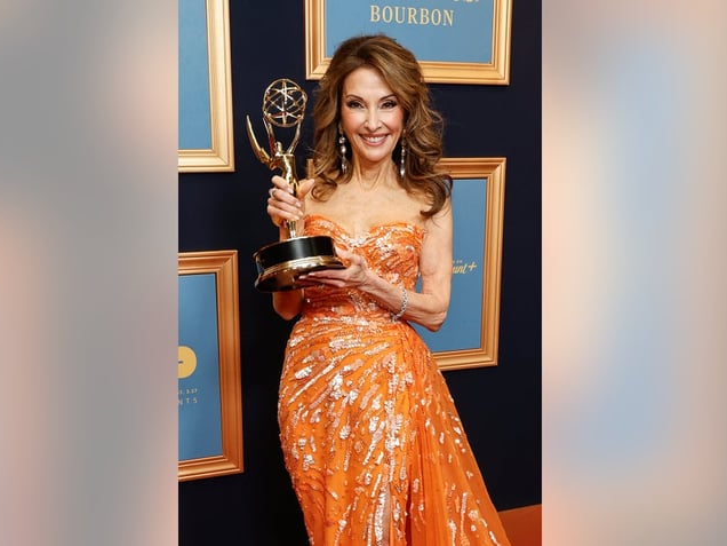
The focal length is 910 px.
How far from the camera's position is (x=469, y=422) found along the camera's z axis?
12.5 ft

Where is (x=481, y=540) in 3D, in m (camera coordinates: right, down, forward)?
(0.33, 0.75, 2.55)

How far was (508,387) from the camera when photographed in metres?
3.88

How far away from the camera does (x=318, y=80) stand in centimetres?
322

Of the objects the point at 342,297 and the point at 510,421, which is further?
the point at 510,421

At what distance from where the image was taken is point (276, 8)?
10.3 ft

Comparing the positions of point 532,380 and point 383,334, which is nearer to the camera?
point 383,334

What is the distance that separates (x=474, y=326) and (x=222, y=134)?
4.46 feet

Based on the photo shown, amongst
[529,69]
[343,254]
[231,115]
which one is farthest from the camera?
[529,69]

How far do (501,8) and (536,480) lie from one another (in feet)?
6.60

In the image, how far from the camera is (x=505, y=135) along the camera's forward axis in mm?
3701

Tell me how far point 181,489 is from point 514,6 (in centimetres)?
225

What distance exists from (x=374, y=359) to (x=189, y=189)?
103 cm

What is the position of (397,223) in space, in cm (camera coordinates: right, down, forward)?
(9, -13, 249)

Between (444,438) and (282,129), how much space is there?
49.8 inches

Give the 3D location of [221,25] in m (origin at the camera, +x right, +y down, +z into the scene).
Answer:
(-0.47, -0.82, 3.01)

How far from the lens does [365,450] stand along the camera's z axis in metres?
2.41

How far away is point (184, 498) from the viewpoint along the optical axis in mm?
3183

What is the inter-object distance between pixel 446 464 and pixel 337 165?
895 mm

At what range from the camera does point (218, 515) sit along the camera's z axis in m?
3.23

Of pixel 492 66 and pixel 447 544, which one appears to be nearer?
pixel 447 544

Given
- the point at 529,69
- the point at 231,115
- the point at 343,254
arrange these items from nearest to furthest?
the point at 343,254, the point at 231,115, the point at 529,69

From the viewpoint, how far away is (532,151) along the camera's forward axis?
149 inches
